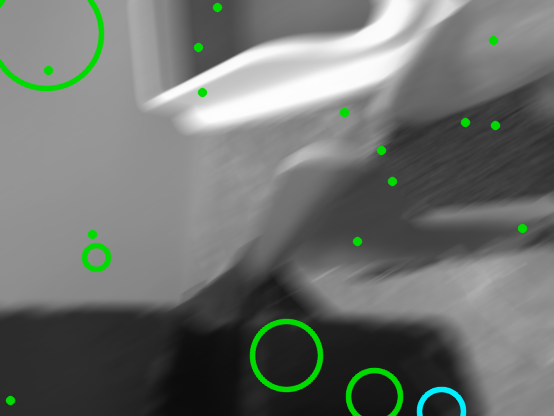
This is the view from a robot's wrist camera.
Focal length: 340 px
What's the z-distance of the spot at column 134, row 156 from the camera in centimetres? 57.1
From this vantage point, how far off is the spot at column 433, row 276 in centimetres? 36.0
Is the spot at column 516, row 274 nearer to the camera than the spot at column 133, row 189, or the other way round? spot at column 516, row 274
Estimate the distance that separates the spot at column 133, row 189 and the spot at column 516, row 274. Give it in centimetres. 55.8
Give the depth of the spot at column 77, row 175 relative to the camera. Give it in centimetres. 52.2
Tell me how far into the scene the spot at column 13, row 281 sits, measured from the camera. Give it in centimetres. 52.3
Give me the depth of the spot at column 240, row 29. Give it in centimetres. 51.3
